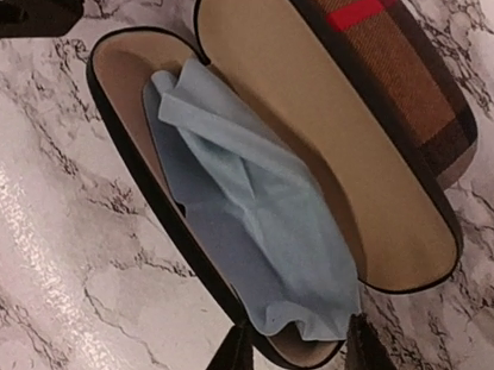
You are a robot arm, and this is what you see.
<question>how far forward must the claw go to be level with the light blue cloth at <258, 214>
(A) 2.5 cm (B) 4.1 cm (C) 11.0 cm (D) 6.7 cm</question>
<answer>(D) 6.7 cm</answer>
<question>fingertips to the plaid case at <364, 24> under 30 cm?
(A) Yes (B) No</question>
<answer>(A) Yes</answer>
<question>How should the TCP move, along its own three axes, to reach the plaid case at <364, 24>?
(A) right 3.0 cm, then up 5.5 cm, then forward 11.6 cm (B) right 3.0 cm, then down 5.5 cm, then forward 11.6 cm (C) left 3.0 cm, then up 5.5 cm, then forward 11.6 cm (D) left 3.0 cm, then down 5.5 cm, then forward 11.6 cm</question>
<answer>(A) right 3.0 cm, then up 5.5 cm, then forward 11.6 cm</answer>
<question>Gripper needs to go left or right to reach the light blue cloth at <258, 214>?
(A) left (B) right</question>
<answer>(A) left</answer>
